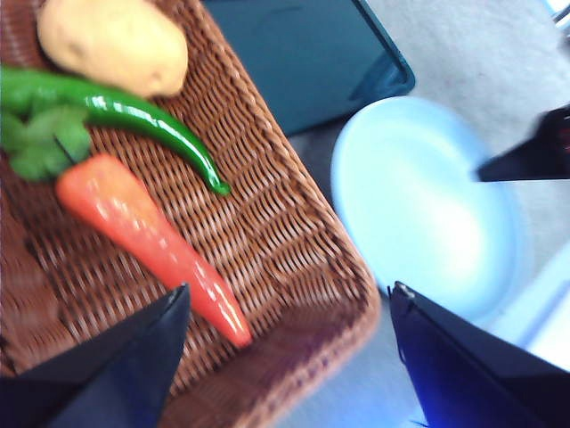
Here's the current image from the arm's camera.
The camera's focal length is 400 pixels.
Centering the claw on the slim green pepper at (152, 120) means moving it 9 centimeters to the left and 4 centimeters up.
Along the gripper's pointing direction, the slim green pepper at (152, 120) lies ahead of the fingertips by 16 centimeters.
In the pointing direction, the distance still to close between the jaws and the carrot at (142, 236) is 10 centimeters.
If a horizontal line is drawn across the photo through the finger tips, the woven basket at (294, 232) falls above it.
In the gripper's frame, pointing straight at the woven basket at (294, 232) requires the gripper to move down.
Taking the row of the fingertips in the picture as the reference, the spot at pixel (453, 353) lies below it.
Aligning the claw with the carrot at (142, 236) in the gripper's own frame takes 8 centimeters to the left and 2 centimeters down.
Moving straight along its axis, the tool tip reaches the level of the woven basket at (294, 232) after 14 centimeters.
